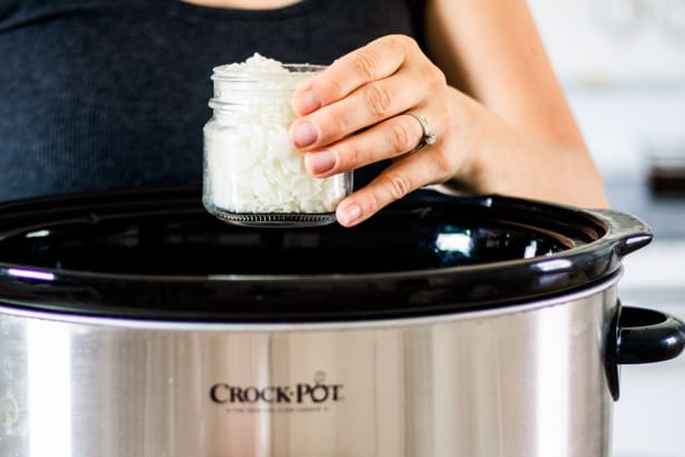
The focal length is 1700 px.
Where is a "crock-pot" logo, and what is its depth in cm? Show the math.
Location: (278, 393)
Opposite edges: (210, 395), (342, 392)
Size in pixels = sqrt((342 - 210)**2 + (395 - 392)**2) = 132 px
True size ~ 6.1 cm
Depth = focal length * true size / size in pixels = 1700 * 6.1 / 132 = 78.6 cm
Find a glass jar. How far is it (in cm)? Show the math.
Location: (261, 151)
Opposite edges: (237, 64), (283, 226)
Size in pixels = sqrt((283 - 237)**2 + (226 - 64)**2) = 168 px
True size ~ 9.2 cm
Depth = focal length * true size / size in pixels = 1700 * 9.2 / 168 = 93.1 cm
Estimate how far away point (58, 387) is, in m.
0.807
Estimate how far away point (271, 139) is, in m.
0.914
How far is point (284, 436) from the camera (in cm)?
79.0
